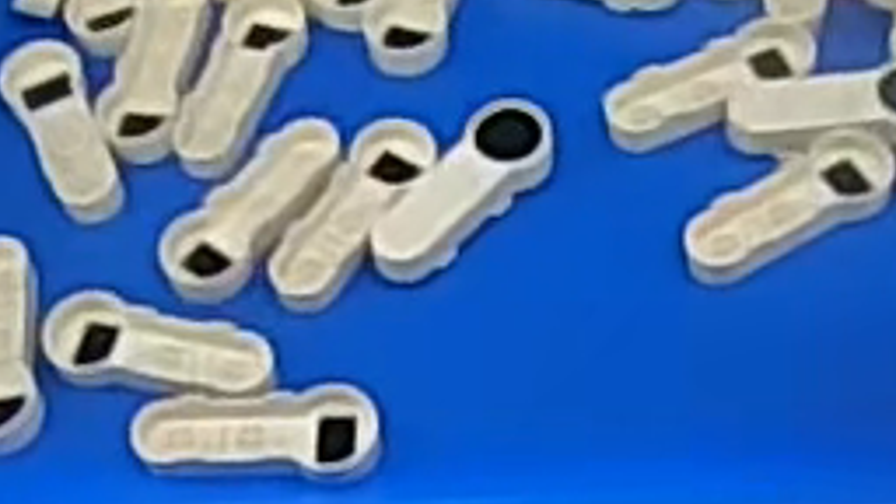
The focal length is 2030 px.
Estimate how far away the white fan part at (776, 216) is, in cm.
44.4
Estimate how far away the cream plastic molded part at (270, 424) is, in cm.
42.2
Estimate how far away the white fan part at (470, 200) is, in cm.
44.9
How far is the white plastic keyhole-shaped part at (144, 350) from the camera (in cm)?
43.5
